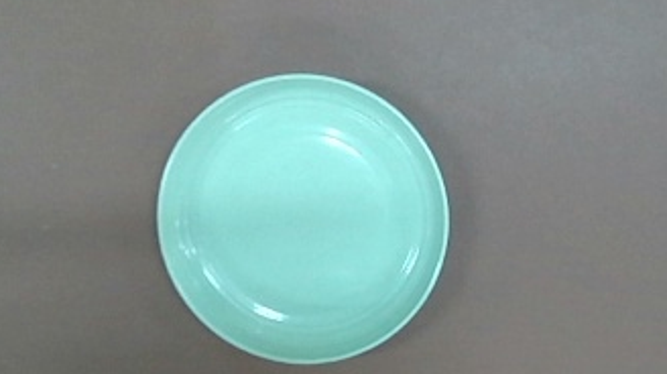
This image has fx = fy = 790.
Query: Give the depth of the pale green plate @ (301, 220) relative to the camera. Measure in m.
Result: 0.556 m
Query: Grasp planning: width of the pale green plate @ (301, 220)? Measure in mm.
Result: 199 mm
